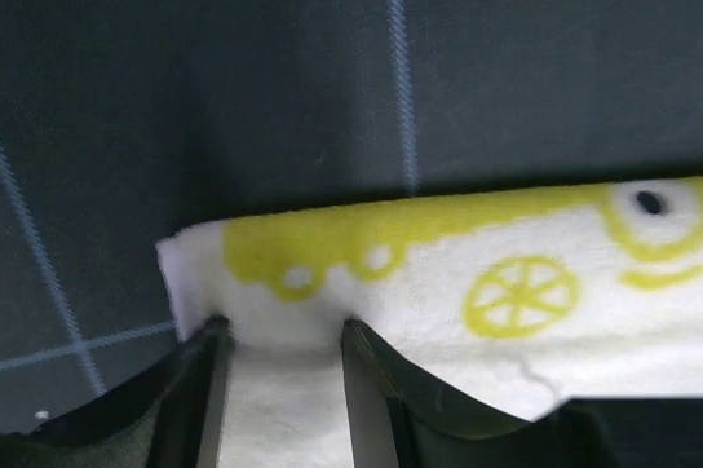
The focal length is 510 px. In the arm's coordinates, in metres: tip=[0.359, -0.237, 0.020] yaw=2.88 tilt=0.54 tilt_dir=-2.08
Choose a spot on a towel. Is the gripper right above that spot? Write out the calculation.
Towel: at (535, 299)
Where the gripper would land: (283, 332)
Gap right in the image ≈ 0.073 m
Gap up in the image ≈ 0.010 m
Image right, in the arm's axes = (cos(yaw), sin(yaw)) = (cos(2.88), sin(2.88)) = (-0.966, 0.259)
Image up, in the arm's axes = (-sin(yaw), cos(yaw)) = (-0.259, -0.966)
Move = gap right · image right + gap up · image up = 0.073 · (-0.966, 0.259) + 0.010 · (-0.259, -0.966) = (-0.073, 0.009) m
New position = tip + move = (0.359, -0.237) + (-0.073, 0.009) = (0.286, -0.228) m
Distance to move = √((-0.073)² + 0.009²) = 0.074 m
Lined up (within 0.02 m)? 0.074 ≥ 0.02, so no
